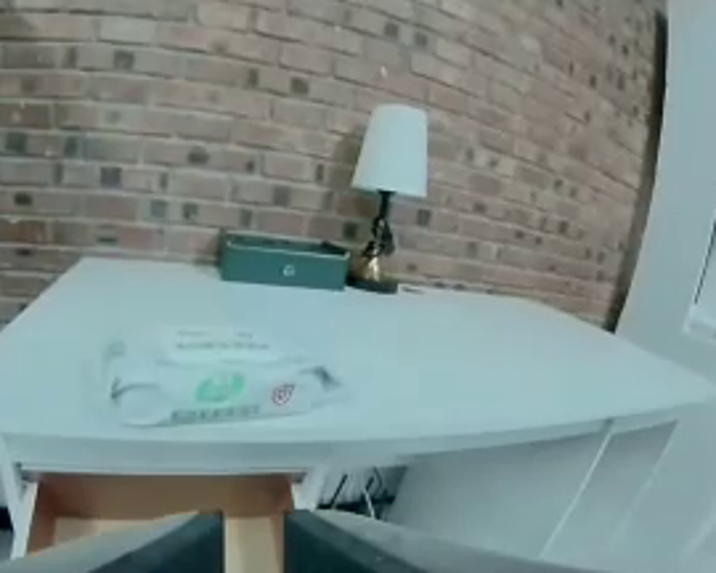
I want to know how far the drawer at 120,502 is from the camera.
37.9 centimeters.
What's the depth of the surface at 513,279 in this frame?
129.1 centimeters.
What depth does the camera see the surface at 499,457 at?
84.3 centimeters.
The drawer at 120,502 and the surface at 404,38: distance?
110.8 centimeters.
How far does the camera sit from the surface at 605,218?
145.0 centimeters.
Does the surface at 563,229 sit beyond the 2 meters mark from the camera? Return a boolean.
False
